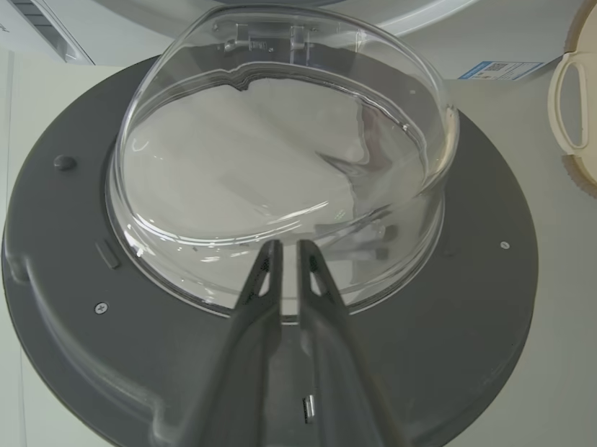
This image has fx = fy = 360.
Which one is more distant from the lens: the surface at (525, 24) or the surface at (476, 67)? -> the surface at (476, 67)
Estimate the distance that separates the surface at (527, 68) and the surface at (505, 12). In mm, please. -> 136 mm
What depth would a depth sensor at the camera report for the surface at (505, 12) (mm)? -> 362 mm
